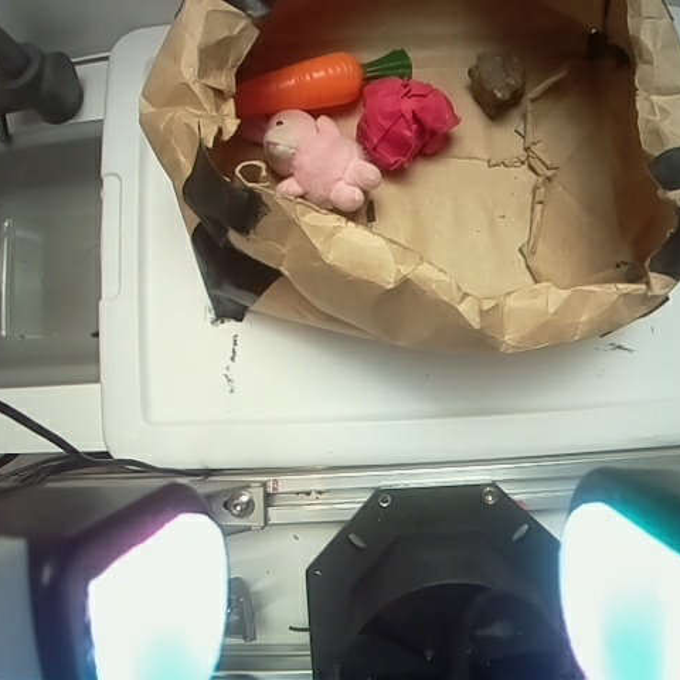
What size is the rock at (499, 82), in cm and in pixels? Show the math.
Actual size ≈ 3.8 cm
Opposite edges: (479, 54), (515, 105)
Size in the image = √((515 - 479)² + (105 - 54)²) = 62 px
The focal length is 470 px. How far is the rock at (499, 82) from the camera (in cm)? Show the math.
Depth = focal length × actual size / size in the image = 470 × 3.8 / 62 = 28.8 cm
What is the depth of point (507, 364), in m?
0.277
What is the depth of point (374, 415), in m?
0.278
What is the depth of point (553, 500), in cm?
27.1
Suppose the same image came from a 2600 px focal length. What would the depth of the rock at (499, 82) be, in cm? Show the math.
Depth = focal length × actual size / size in the image = 2600 × 3.8 / 62 = 159.4 cm
